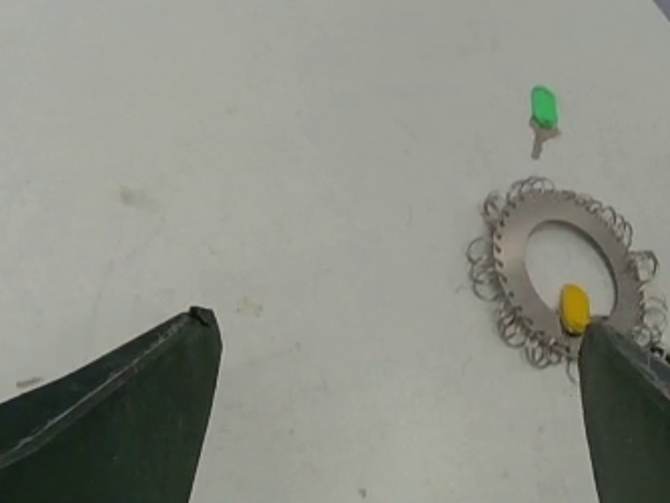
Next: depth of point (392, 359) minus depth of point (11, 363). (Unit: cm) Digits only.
7.1
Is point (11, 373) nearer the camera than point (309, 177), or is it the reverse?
point (11, 373)
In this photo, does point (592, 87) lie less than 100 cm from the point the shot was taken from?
Yes
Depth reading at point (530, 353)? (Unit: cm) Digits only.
52.8
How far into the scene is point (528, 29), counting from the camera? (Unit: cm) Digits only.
72.1
